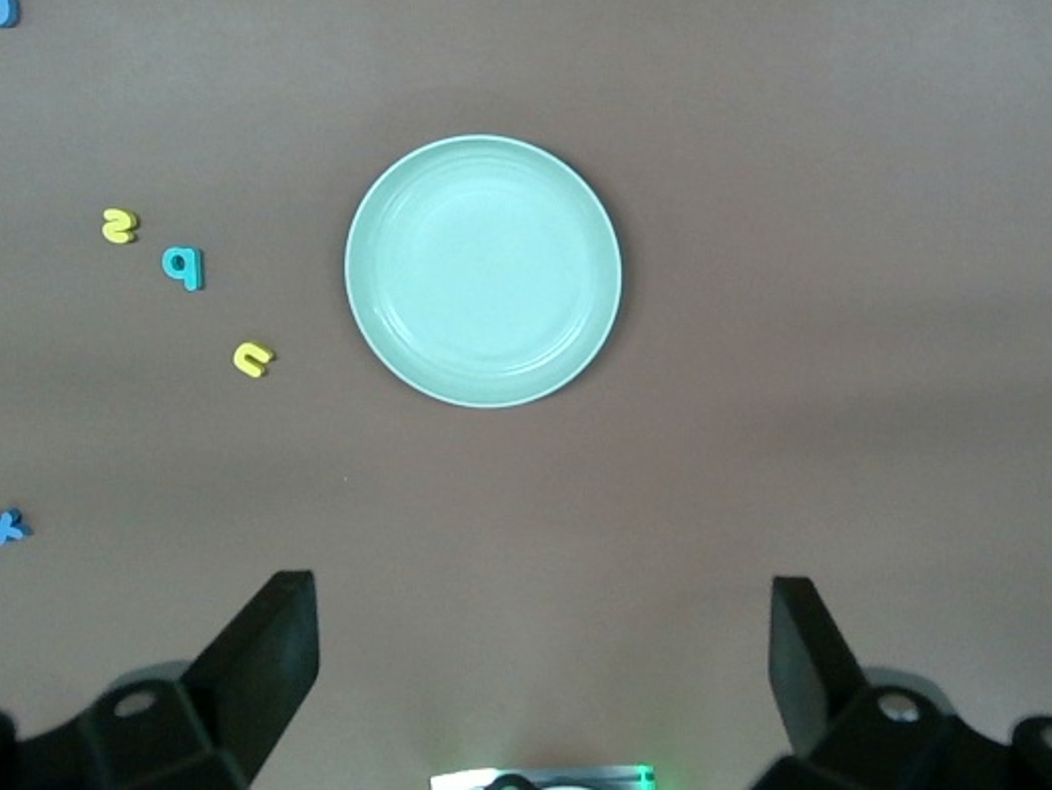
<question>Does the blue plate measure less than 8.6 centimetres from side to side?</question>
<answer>No.</answer>
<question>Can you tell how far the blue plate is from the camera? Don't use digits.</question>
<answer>Fifty-seven centimetres.</answer>
